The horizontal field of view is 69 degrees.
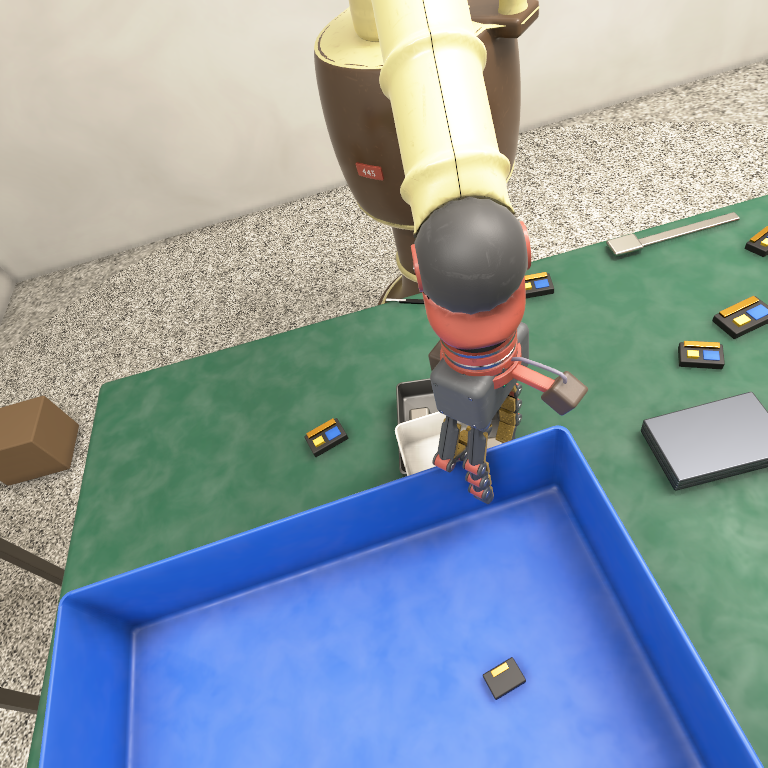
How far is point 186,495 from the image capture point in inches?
29.81

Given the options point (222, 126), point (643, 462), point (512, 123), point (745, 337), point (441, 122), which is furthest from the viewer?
point (222, 126)

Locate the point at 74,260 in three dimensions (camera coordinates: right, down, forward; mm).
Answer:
(-1394, -556, 2491)

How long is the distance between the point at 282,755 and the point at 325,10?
2.160m

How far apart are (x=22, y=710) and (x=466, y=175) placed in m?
1.499

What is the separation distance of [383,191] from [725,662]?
2.998ft

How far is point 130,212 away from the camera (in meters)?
2.363

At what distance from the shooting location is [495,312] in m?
0.418

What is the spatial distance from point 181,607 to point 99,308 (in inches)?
77.35

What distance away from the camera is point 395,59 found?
0.389 metres

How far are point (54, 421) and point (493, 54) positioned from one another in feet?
5.390

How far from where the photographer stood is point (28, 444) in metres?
1.657

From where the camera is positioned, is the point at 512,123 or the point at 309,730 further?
the point at 512,123

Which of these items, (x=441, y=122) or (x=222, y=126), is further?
(x=222, y=126)

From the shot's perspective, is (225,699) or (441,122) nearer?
(441,122)

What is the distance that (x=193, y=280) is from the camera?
2.255 metres

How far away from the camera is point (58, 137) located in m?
2.084

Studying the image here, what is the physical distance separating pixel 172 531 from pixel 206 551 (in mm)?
196

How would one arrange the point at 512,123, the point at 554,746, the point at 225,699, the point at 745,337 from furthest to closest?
the point at 512,123
the point at 745,337
the point at 225,699
the point at 554,746

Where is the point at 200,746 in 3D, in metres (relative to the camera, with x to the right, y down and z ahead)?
(-0.187, 0.369, 0.564)

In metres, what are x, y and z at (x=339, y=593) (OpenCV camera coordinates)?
(-0.050, 0.238, 0.627)

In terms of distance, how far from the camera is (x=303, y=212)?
7.808 ft

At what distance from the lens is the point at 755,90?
2222 mm
